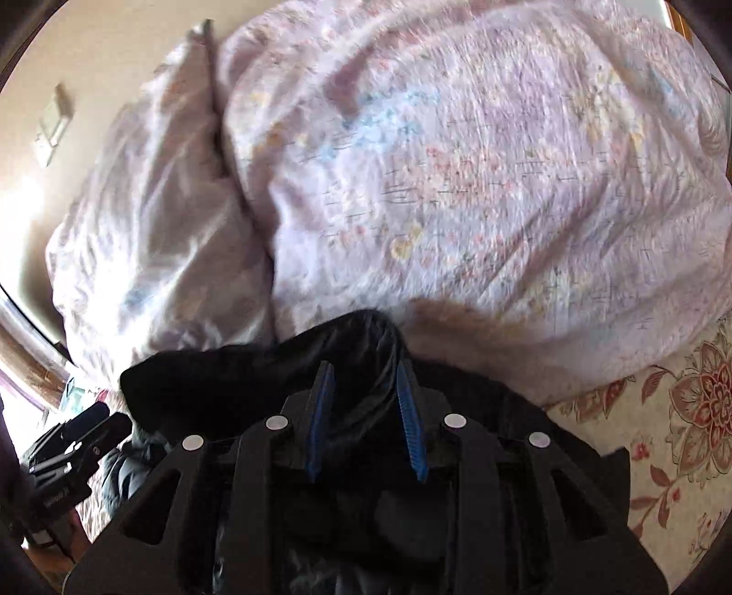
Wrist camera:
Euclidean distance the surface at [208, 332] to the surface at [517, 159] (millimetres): 249
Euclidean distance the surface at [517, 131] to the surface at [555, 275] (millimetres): 83
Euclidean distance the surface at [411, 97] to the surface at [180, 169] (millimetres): 165
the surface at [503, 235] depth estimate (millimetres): 128
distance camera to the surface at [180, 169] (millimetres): 159
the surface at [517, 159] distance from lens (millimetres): 113
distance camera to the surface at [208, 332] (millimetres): 211
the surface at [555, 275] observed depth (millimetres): 136
